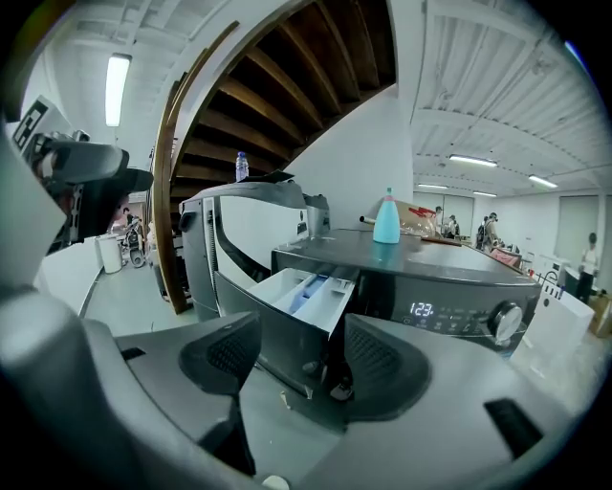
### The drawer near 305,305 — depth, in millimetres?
~216 mm

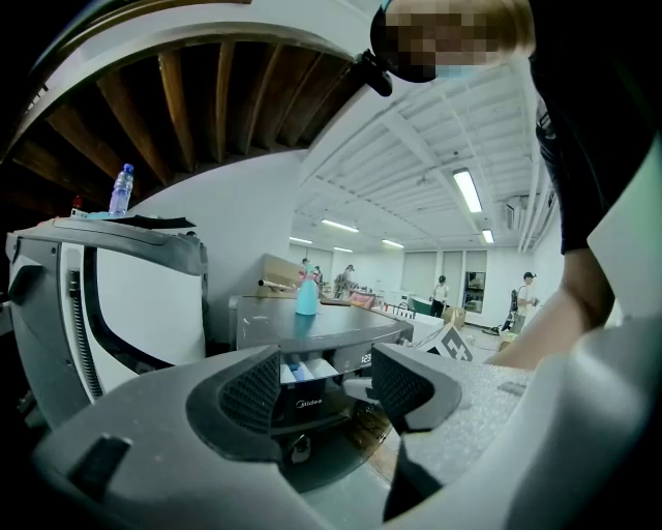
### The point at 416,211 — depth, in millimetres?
~3220 mm

